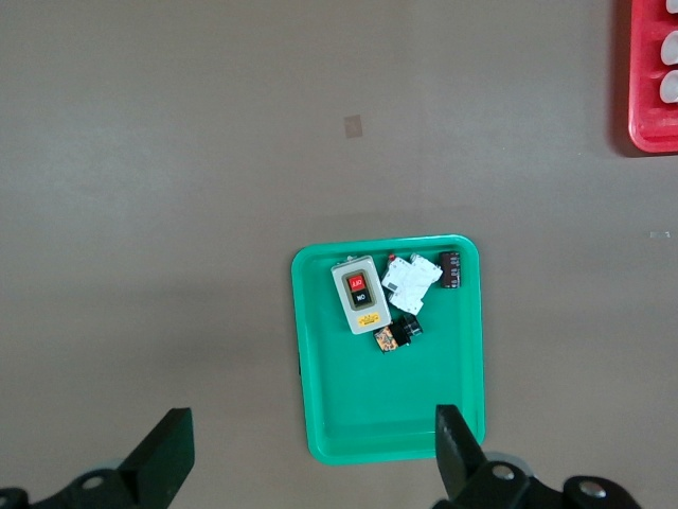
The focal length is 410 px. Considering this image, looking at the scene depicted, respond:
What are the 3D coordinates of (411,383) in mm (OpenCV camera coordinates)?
(106, 190, 626)

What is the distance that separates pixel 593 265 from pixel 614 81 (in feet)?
0.856

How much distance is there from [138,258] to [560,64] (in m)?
0.663

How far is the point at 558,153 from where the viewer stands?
582 millimetres

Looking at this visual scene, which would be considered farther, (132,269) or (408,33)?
(132,269)

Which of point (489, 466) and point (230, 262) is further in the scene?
point (230, 262)

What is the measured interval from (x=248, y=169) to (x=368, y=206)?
0.179 meters

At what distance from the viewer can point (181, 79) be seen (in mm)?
567

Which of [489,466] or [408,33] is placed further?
[408,33]

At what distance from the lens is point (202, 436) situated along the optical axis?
2.095 feet

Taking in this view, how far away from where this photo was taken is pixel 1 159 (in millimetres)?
582

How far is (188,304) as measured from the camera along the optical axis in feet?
2.003

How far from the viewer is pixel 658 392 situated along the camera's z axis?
630 millimetres

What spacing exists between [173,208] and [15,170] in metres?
0.231

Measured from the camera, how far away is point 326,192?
1.933 feet

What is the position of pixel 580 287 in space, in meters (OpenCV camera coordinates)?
(0.355, 0.043, 0.608)

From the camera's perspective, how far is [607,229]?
597mm
